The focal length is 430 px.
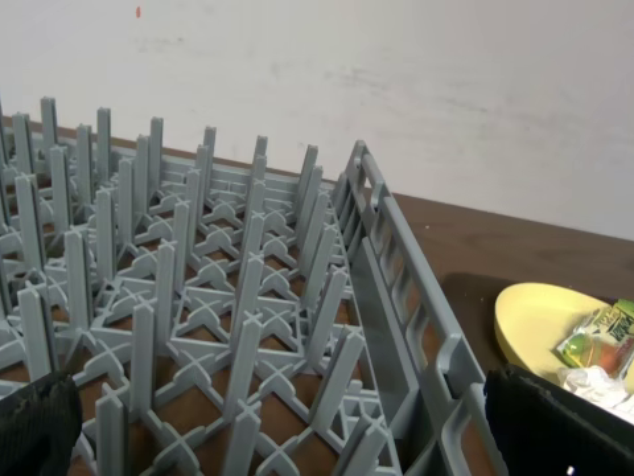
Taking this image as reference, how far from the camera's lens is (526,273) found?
526 millimetres

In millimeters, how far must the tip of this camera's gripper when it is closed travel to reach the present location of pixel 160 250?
175

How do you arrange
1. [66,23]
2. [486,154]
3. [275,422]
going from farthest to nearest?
[486,154]
[66,23]
[275,422]

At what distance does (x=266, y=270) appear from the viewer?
0.378 m

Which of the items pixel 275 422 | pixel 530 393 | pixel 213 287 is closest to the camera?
pixel 530 393

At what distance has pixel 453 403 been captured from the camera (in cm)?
21.9

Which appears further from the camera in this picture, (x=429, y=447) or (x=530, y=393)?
(x=429, y=447)

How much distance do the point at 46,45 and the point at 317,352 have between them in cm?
51.1

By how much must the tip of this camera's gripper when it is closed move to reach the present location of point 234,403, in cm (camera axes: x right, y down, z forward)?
(-3.8, 6.1, 14.7)

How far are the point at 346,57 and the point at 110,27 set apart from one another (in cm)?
29.4

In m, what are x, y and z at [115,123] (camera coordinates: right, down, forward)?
(-0.277, -0.157, 0.565)

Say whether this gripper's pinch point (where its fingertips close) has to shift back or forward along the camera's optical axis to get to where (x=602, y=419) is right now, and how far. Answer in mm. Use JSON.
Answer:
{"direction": "back", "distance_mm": 23}

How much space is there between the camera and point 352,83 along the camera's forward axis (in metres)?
0.559

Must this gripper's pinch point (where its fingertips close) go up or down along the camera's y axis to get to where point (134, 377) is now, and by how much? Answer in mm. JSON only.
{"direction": "down", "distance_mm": 42}

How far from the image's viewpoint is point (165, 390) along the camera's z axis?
257 mm

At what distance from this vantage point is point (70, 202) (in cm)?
35.9

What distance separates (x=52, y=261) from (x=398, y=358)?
0.898ft

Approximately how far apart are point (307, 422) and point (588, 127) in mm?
566

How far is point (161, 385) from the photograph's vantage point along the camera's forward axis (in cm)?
27.0

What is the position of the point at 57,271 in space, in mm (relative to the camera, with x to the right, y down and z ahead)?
(-201, 26, 313)

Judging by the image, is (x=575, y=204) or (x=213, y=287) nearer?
(x=213, y=287)

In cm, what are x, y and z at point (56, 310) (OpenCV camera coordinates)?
(-19.2, 5.3, 29.8)

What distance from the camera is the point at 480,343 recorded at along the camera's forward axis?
0.390 meters

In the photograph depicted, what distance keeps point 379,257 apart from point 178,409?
192 millimetres

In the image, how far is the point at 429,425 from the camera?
0.793ft

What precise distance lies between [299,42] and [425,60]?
0.160m
